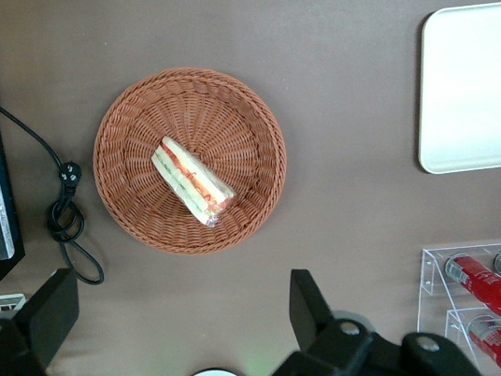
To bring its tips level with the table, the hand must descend 44.1 centimeters.
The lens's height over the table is 58.7 centimeters.
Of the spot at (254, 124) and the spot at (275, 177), the spot at (254, 124) is lower.
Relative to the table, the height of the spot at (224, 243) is 5.7 centimeters.
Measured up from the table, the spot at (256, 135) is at 2.0 centimeters.
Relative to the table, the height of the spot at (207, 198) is 12.0 centimeters.
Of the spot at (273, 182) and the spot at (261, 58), the spot at (261, 58) is lower.
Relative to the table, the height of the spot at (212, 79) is 6.0 centimeters.
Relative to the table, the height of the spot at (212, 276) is 0.0 centimeters.
